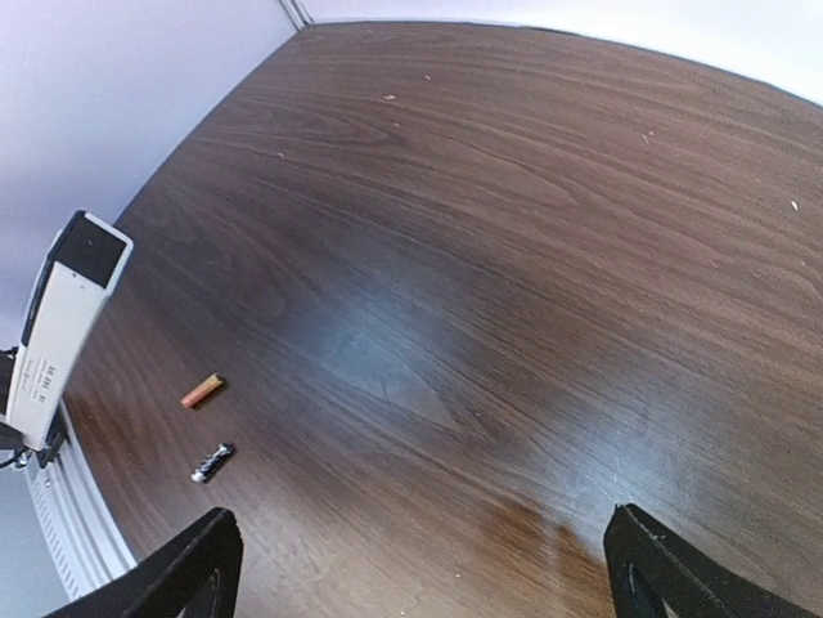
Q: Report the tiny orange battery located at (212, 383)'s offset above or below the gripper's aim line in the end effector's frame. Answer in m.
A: 0.106 down
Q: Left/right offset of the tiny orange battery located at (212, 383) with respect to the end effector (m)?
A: 0.174 left
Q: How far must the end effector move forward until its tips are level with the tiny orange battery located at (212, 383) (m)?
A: 0.217
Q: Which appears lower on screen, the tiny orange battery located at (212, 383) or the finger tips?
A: the finger tips
